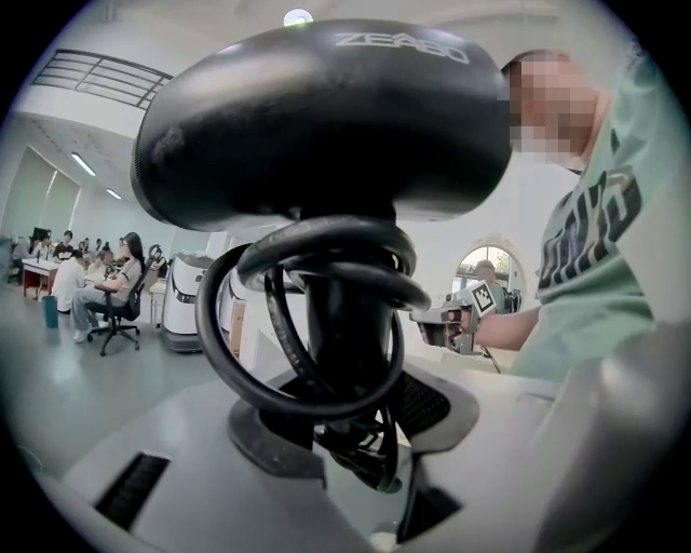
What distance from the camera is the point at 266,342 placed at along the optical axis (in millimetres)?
1142

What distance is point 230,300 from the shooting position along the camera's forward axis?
1.749 m

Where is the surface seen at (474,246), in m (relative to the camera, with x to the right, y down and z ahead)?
(0.829, -0.185, 0.897)

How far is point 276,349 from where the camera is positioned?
1.052m

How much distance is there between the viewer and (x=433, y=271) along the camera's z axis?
1048mm

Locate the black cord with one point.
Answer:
(313, 324)

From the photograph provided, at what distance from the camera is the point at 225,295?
1802mm

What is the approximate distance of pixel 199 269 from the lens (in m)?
1.375

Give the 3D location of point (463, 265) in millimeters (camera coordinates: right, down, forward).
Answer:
(756, -65, 926)

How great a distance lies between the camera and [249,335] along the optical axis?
1.348 metres

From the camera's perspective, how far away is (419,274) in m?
1.102
